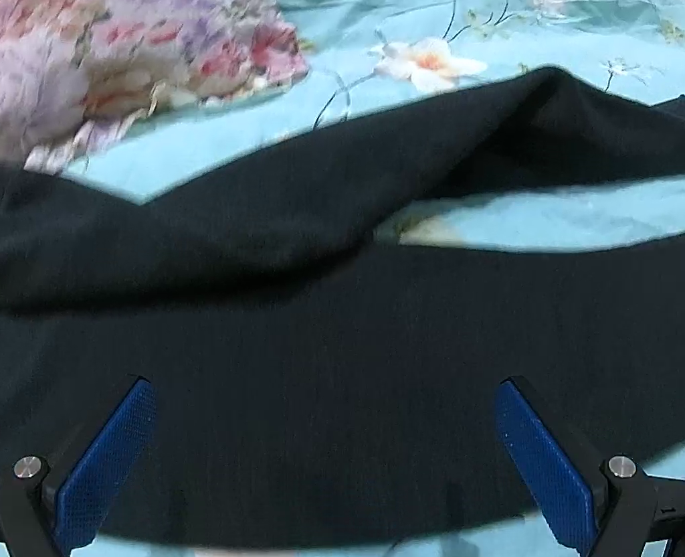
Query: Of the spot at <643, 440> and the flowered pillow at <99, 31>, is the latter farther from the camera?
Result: yes
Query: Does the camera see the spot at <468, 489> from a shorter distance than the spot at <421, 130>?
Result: yes
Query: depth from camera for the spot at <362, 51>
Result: 14.0 inches
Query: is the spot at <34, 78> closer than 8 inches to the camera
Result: no
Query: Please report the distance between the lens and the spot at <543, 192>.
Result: 9.1 inches
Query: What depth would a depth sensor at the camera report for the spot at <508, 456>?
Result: 5.5 inches
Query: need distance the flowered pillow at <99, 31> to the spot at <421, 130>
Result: 11.5 inches
